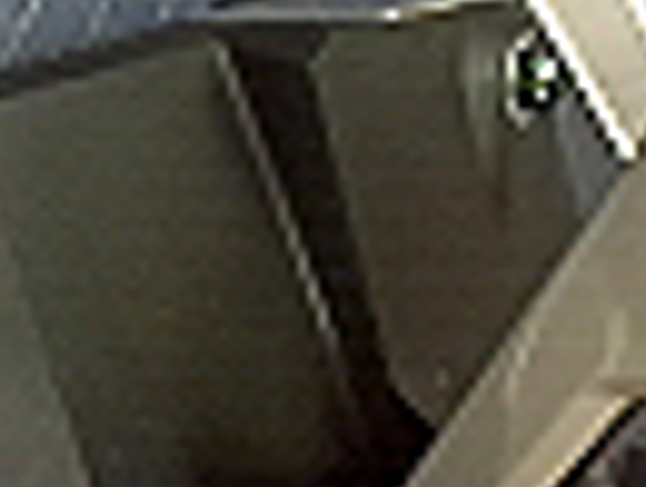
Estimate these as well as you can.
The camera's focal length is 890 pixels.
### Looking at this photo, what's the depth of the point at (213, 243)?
45.0 cm

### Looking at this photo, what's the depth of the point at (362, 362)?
49.7 cm

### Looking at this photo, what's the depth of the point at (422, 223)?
51.2 cm

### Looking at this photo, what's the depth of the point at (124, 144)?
42.2 cm

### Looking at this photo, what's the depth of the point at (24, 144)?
38.5 cm

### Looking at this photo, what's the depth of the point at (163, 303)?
42.4 cm

